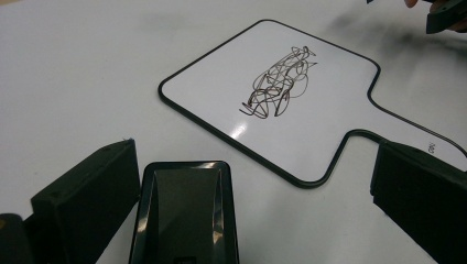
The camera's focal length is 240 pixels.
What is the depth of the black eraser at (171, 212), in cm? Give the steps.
True size ≈ 4.7 cm
Opposite edges: (138, 212), (234, 212)
Size in pixels = 234 - 138 = 96 px
Depth = focal length × true size / size in pixels = 240 × 4.7 / 96 = 11.8 cm
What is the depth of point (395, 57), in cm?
30.0
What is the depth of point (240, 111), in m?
0.206
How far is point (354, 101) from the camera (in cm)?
22.9
